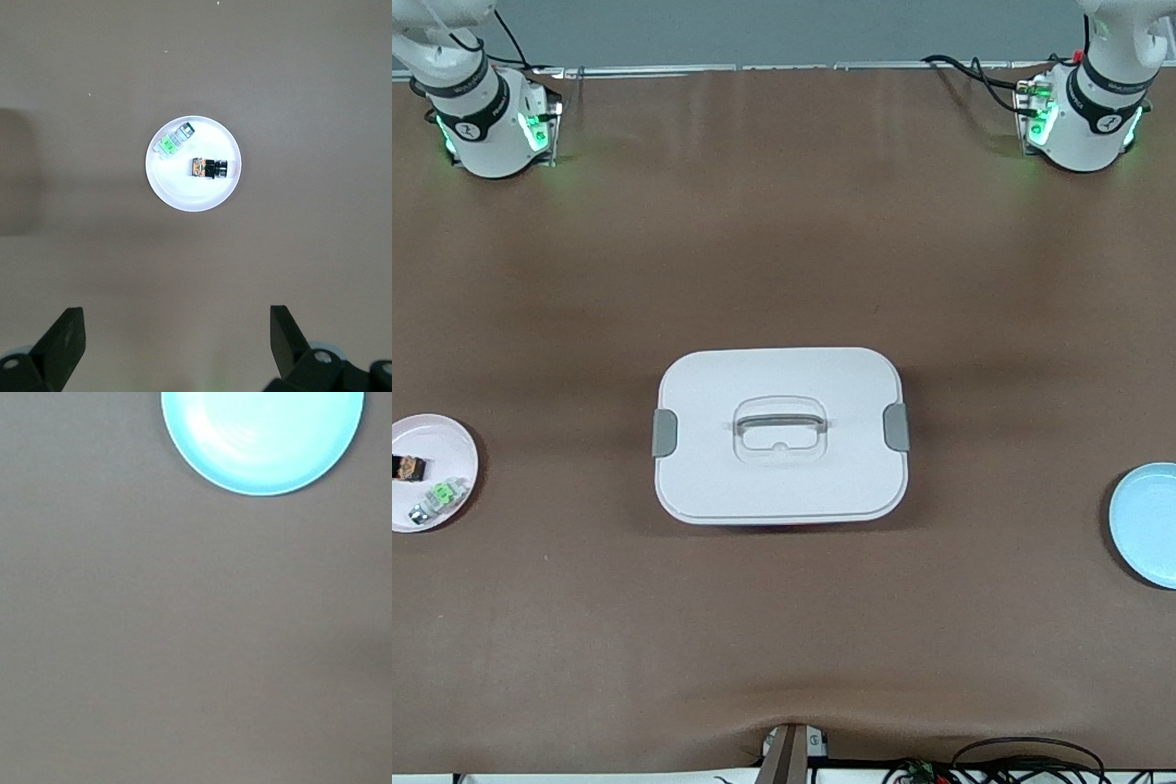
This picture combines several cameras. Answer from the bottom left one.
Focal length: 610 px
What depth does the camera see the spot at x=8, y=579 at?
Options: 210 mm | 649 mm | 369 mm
649 mm
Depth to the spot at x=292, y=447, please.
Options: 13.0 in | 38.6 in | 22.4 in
22.4 in
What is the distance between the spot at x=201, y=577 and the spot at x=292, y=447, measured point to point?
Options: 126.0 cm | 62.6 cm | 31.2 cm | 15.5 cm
15.5 cm
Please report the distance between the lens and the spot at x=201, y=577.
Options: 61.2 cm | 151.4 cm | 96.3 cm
61.2 cm
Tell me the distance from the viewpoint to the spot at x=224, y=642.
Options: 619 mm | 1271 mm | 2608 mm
619 mm
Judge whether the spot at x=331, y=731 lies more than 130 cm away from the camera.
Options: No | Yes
No
